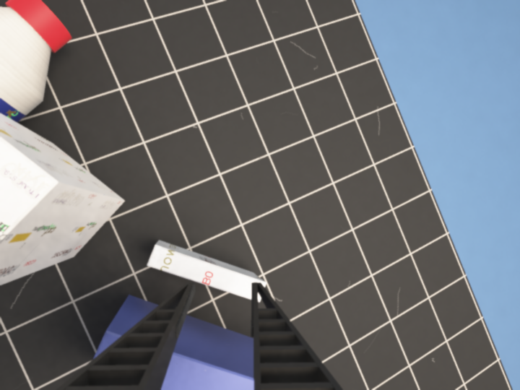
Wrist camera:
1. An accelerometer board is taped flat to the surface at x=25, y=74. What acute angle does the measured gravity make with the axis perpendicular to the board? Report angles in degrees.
67°
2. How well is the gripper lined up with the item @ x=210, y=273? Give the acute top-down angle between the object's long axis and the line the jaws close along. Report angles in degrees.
21°
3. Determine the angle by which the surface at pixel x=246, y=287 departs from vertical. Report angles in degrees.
90°
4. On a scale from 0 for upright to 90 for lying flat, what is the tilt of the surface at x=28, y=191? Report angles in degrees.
90°
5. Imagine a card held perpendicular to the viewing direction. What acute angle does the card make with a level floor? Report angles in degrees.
14°
